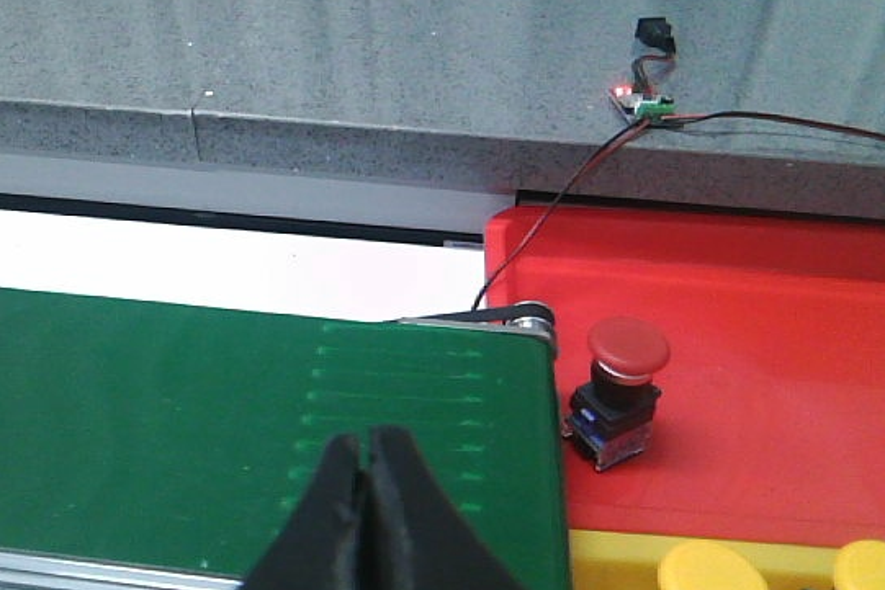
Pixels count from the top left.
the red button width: 1.4 inches
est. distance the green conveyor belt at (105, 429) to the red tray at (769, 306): 16.4 inches
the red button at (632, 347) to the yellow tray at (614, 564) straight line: 3.9 inches
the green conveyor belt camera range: 13.9 inches
